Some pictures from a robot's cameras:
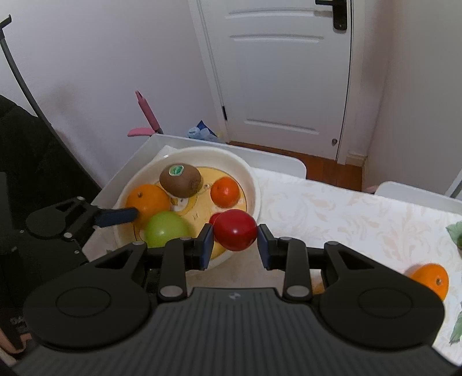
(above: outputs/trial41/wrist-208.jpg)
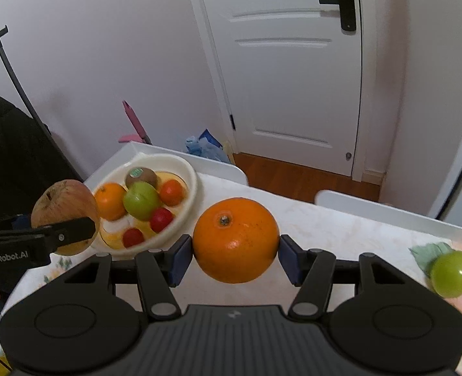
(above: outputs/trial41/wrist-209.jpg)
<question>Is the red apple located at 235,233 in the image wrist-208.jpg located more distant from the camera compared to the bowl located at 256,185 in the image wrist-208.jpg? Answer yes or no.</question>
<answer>No</answer>
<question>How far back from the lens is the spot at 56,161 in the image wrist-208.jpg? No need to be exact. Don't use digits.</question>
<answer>Forty-six centimetres</answer>
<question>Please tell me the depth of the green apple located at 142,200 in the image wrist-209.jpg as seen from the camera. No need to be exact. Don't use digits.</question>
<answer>Thirty-one centimetres</answer>
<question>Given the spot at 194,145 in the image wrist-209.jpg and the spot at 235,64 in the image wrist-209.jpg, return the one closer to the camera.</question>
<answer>The spot at 194,145 in the image wrist-209.jpg</answer>
